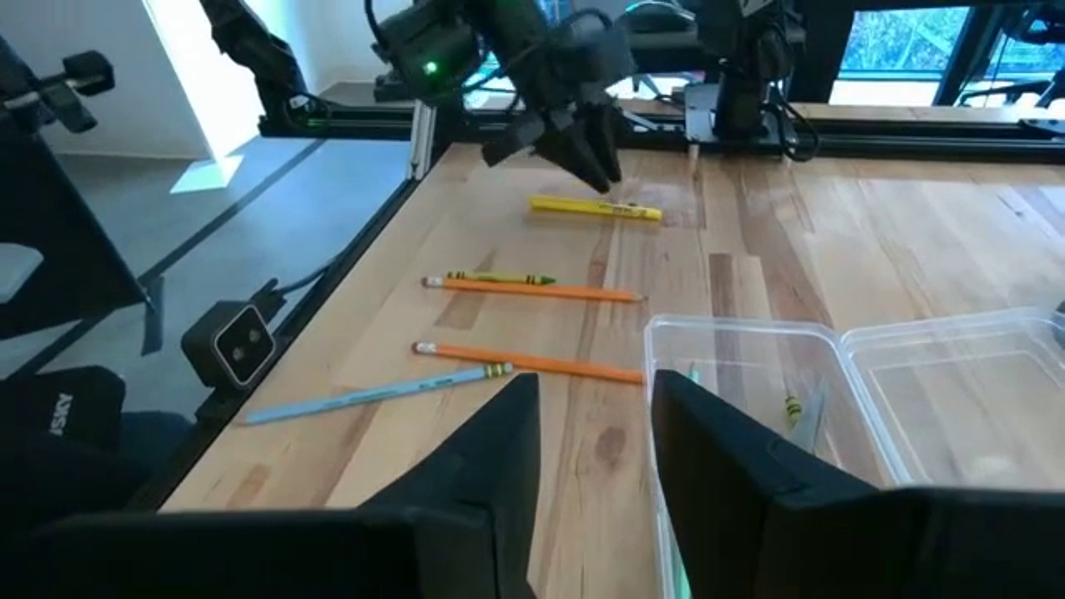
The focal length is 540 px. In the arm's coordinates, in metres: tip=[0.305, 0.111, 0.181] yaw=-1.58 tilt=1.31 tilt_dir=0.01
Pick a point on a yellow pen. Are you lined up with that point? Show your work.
Yellow pen: at (594, 210)
Going straight down, the gripper lands: below the image
Error right in the image: about 0.027 m
Error up in the image: about 0.417 m
Image right, in the arm's axes = (cos(yaw), sin(yaw)) = (cos(-1.58), sin(-1.58)) = (-0.009, -1.000)
Image up, in the arm's axes = (-sin(yaw), cos(yaw)) = (1.000, -0.009)
Move = error right * image right + error up * image up = 0.027 * (-0.009, -1.000) + 0.417 * (1.000, -0.009) = (0.417, -0.031) m
Goal = tip + move = (0.305, 0.111) + (0.417, -0.031) = (0.722, 0.080) m
Length of the move = sqrt(0.417^2 + (-0.031)^2) = 0.418 m
Lined up (within 0.02 m)? 0.418 >= 0.02, so no
